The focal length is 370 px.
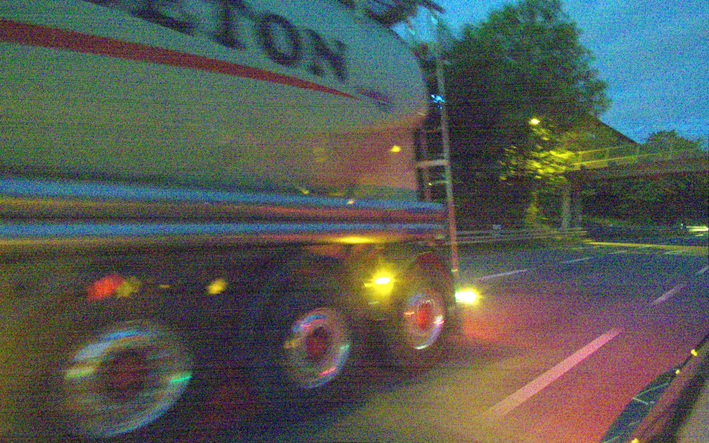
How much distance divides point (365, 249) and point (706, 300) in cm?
736

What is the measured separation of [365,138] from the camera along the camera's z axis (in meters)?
3.21

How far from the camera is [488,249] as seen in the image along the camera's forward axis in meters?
17.4

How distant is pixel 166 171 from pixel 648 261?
16.4m

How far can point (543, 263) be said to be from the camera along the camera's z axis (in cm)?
1274

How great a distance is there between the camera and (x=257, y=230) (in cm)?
249

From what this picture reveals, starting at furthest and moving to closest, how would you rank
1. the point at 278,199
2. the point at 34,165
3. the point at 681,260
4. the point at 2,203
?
1. the point at 681,260
2. the point at 278,199
3. the point at 34,165
4. the point at 2,203

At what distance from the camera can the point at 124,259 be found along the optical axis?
2.42 metres

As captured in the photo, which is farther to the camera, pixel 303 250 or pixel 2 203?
pixel 303 250

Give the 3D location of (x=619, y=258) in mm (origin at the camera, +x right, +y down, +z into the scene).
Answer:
(10741, 1575, 14613)

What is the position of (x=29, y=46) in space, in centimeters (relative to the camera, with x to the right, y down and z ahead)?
(-151, -77, 173)

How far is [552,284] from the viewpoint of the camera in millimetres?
8605

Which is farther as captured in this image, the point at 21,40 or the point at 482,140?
the point at 482,140

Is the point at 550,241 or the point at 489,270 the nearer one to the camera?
the point at 489,270

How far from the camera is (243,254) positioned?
295 cm

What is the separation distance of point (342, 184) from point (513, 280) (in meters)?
7.45

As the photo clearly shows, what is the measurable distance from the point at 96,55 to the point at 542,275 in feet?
34.6

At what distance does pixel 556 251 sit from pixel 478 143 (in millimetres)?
6422

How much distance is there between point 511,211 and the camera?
23808 mm

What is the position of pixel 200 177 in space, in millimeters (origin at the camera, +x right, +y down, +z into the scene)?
(-979, -254, 2405)

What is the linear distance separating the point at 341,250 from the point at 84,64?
8.10 ft

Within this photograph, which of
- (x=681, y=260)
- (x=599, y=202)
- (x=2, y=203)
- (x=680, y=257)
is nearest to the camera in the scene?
(x=2, y=203)

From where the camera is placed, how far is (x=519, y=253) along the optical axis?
1667cm
